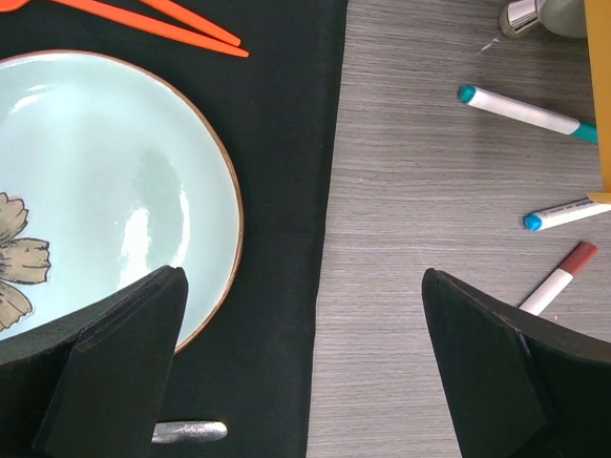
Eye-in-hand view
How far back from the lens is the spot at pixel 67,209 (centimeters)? 26.0 cm
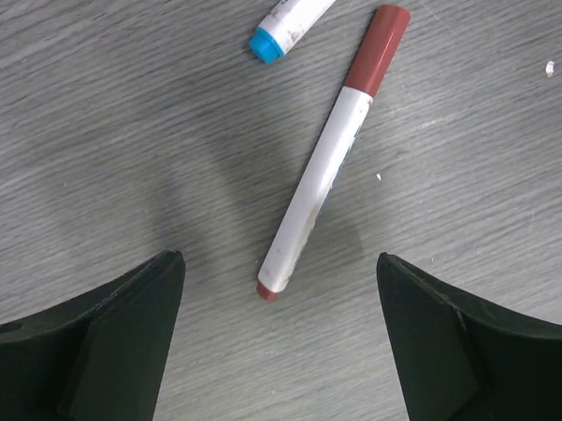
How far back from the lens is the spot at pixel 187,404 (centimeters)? 18.2 cm
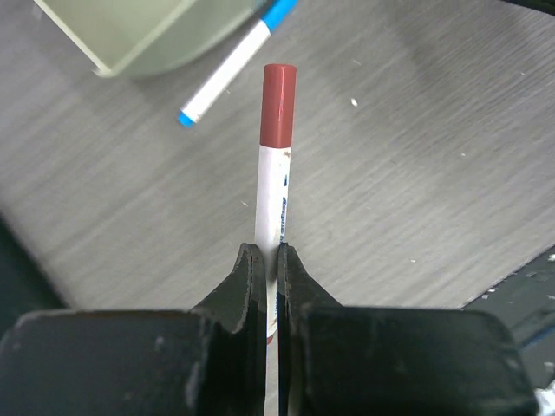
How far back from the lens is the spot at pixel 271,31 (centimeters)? 24.7 cm
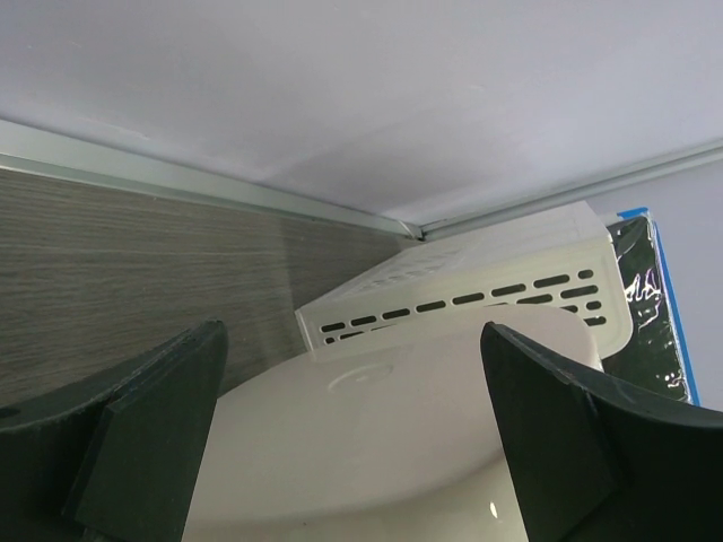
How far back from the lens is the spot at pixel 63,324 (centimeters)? 23.7 cm
